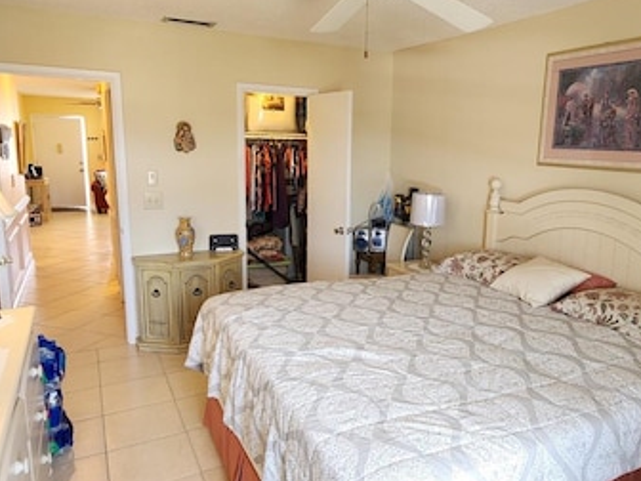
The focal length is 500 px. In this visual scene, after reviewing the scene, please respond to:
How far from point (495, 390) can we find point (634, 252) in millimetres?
1393

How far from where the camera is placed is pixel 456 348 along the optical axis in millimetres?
2110

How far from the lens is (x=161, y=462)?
254 cm

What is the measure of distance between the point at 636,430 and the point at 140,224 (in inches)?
136

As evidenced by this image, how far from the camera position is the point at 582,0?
106 inches

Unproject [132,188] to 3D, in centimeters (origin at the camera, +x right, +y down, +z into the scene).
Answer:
(-138, -40, 388)

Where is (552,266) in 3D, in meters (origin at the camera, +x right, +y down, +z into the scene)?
(1.35, 0.15, 2.79)

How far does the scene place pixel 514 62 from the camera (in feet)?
10.6

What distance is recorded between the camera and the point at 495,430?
1.50m

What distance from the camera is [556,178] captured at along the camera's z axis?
299cm

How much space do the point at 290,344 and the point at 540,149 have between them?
2058 mm

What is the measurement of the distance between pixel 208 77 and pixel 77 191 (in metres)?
8.31

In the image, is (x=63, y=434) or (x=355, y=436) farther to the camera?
(x=63, y=434)

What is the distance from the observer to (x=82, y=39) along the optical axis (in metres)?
3.58

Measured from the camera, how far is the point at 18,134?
724 cm

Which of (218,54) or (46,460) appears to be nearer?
(46,460)

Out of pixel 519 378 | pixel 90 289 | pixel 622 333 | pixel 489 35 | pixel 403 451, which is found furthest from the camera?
pixel 90 289

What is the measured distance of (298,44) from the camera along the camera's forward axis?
164 inches

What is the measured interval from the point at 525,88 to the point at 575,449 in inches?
93.9

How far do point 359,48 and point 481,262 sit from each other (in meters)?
2.30

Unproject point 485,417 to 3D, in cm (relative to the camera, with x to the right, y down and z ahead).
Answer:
(54, 56, 157)

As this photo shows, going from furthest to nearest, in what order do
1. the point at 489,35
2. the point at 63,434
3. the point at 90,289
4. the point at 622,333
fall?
1. the point at 90,289
2. the point at 489,35
3. the point at 63,434
4. the point at 622,333

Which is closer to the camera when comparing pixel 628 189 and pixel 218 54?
pixel 628 189
